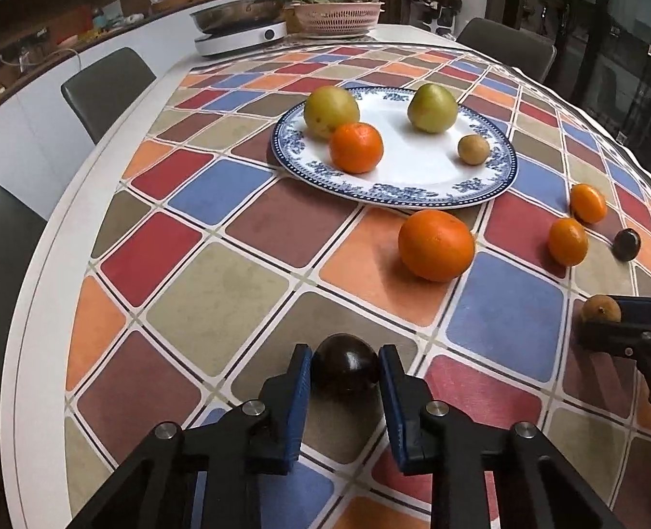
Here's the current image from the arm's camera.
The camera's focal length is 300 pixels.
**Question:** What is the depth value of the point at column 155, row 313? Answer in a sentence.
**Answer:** Looking through the camera, the point at column 155, row 313 is about 6.1 inches away.

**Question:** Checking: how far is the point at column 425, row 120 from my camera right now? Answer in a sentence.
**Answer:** From the lens, the point at column 425, row 120 is about 9.1 inches away.

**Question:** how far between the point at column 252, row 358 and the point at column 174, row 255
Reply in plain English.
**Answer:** Straight-line distance, the point at column 252, row 358 to the point at column 174, row 255: 3.7 inches.

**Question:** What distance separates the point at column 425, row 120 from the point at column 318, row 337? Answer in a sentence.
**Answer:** The direct distance between the point at column 425, row 120 and the point at column 318, row 337 works out to 8.2 inches.

